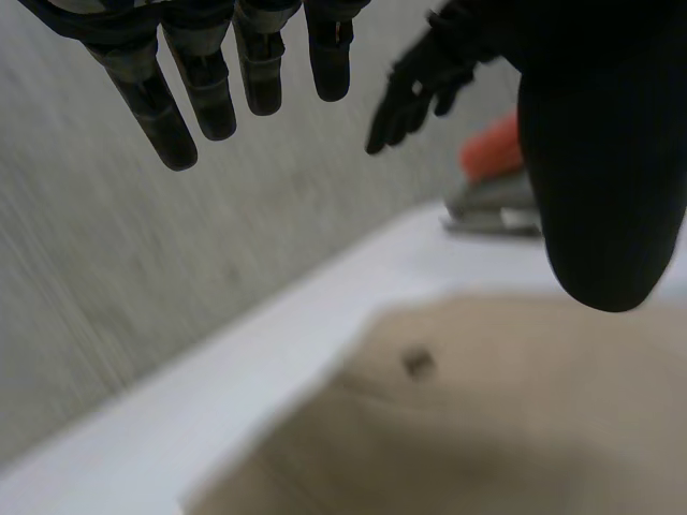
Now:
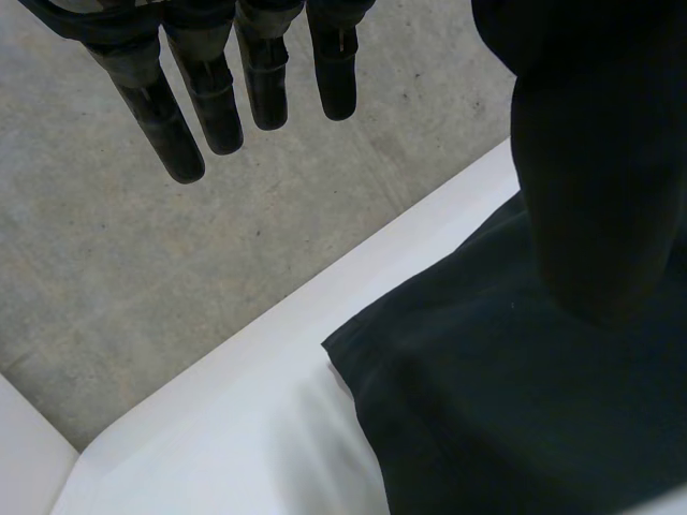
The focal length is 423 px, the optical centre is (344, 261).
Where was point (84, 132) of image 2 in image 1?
out of view
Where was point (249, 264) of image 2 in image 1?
out of view
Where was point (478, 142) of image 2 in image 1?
[228, 310]
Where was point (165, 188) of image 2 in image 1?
out of view
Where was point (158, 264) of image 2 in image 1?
out of view
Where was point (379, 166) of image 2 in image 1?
[94, 343]
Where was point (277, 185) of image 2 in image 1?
out of view
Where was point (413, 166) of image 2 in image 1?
[142, 340]
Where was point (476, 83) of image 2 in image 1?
[229, 249]
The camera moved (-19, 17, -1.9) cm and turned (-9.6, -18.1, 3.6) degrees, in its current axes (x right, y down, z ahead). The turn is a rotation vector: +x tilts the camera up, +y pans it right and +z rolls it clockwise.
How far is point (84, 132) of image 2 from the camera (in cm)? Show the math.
In image 1: out of view, so can't triangulate
Depth: about 52.5 cm
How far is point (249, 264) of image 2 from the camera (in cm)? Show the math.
In image 1: out of view, so can't triangulate
Depth: about 60.7 cm
